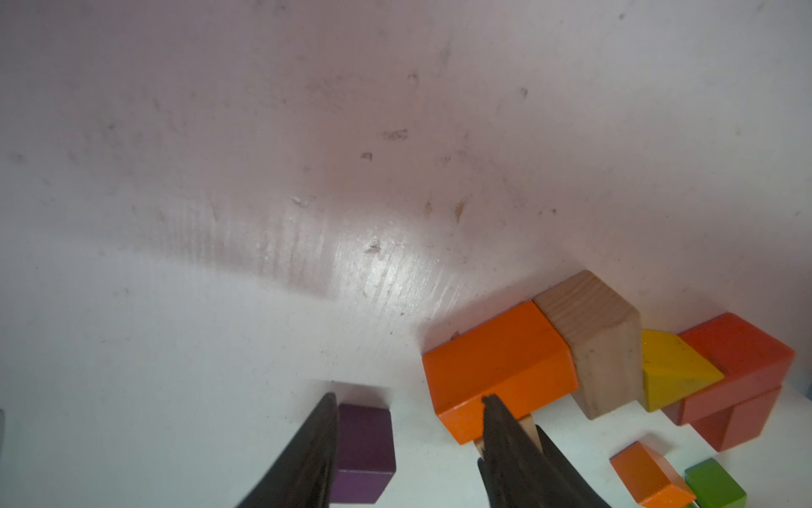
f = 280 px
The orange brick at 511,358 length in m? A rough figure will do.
Approx. 0.06 meters.
